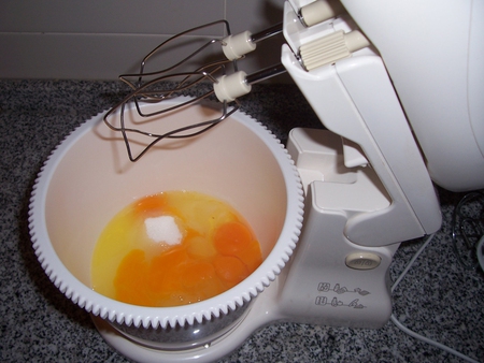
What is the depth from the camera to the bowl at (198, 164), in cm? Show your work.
Edges: (28, 223), (302, 223)
True span across the line of sight ≈ 25.9 cm
Span in pixels = 302 - 28 = 274 px
Focal length ≈ 480 px
Depth = focal length · true span / span in pixels = 480 · 25.9 / 274 = 45.4 cm
